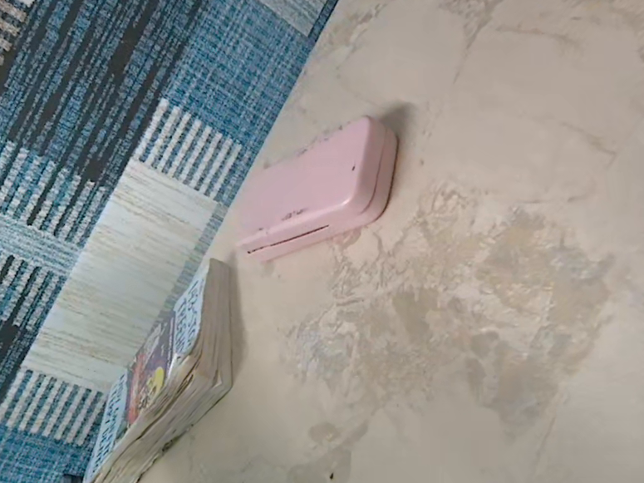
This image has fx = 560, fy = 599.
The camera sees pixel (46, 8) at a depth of 53.9cm.
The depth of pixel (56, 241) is 61.0cm.
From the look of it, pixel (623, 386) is 20.6cm from the camera.
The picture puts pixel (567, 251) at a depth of 24.6cm.
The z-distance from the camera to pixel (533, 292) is 25.2cm.
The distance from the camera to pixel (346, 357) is 34.2cm.
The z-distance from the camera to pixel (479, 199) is 30.0cm.
